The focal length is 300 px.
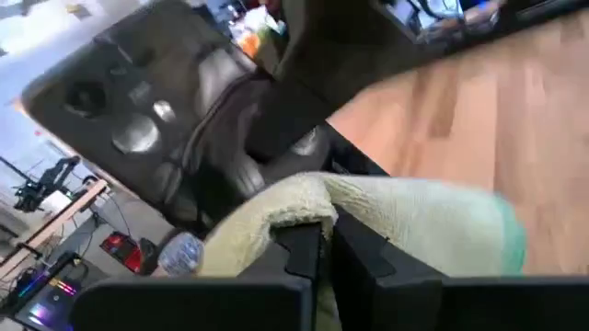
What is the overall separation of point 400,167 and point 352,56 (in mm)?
260

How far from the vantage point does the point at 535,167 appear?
263 millimetres

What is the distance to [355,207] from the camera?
0.331 feet

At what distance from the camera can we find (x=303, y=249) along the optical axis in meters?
0.07

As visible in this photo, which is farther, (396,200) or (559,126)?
(559,126)

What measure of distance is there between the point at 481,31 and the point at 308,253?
54.4 cm

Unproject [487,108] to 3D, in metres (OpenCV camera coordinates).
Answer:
(0.232, -0.074, 0.359)

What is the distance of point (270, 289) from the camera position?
0.04 m

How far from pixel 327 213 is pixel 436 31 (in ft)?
1.75

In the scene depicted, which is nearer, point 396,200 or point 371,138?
point 396,200

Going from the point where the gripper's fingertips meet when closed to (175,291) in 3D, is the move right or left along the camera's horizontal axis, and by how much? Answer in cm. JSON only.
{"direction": "left", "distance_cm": 2.4}

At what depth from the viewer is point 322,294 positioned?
87 mm

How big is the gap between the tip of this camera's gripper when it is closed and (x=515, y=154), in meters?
0.27

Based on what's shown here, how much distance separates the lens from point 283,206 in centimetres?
8.8

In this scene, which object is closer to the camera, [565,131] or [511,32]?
[565,131]

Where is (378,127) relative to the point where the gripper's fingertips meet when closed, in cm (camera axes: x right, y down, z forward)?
(11.9, -8.5, 36.2)

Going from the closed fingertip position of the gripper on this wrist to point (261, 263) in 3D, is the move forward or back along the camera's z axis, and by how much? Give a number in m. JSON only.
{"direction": "back", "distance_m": 0.045}

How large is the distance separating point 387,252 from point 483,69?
0.46 m

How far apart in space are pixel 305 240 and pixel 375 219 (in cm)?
3.4

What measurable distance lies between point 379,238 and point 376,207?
0.078 ft

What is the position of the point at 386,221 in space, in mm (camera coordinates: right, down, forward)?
(29, 17, 98)

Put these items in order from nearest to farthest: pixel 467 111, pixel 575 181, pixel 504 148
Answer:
1. pixel 575 181
2. pixel 504 148
3. pixel 467 111

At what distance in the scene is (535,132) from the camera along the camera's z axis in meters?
0.29

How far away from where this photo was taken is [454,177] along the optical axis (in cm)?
30.7

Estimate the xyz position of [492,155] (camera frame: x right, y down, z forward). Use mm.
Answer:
(200, -13, 301)

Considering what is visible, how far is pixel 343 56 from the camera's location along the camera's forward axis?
0.13m

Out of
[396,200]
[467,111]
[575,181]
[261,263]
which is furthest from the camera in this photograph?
[467,111]
